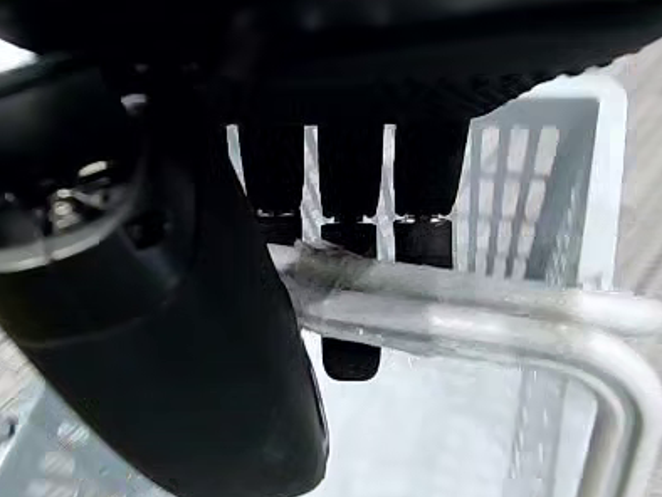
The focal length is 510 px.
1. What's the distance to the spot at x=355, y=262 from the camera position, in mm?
108
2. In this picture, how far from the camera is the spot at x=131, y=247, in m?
0.051
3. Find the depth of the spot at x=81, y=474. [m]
0.259
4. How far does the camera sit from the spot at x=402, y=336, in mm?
99
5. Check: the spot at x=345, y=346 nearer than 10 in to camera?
yes
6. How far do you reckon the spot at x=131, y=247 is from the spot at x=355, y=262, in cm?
6.3
